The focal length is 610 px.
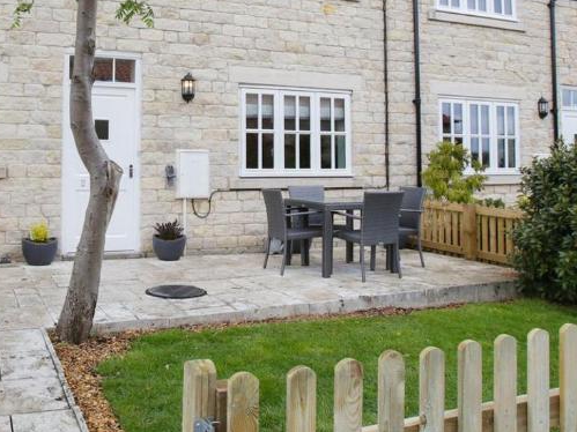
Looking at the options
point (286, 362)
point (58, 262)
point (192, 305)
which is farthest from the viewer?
point (58, 262)

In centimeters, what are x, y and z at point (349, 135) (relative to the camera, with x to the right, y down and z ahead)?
(108, -150, 1118)

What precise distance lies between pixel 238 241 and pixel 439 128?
490 cm

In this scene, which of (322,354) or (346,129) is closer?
(322,354)

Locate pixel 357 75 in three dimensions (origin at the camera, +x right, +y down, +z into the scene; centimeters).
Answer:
(125, -261, 1117)

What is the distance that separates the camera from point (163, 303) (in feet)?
21.4

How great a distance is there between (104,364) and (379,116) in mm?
7964

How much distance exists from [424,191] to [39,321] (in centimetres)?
614

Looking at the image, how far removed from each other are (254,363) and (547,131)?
11275 mm

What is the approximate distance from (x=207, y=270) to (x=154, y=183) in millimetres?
1816

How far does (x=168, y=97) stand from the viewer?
9.30 meters

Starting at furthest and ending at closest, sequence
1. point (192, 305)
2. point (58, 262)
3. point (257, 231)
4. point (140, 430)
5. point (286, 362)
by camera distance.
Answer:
point (257, 231) > point (58, 262) > point (192, 305) > point (286, 362) > point (140, 430)

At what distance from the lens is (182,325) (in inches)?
236

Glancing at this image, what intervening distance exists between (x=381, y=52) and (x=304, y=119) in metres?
2.14

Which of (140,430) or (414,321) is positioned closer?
(140,430)

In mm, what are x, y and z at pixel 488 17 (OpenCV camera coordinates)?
(4168, -4220, 12998)

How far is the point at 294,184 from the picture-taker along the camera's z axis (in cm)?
1056

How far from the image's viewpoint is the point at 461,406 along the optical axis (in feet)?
7.36

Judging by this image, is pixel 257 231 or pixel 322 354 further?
pixel 257 231

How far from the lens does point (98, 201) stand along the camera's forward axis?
16.5 feet

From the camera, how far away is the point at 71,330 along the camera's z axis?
518cm

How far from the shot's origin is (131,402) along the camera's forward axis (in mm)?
4163

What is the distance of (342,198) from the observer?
11.2m
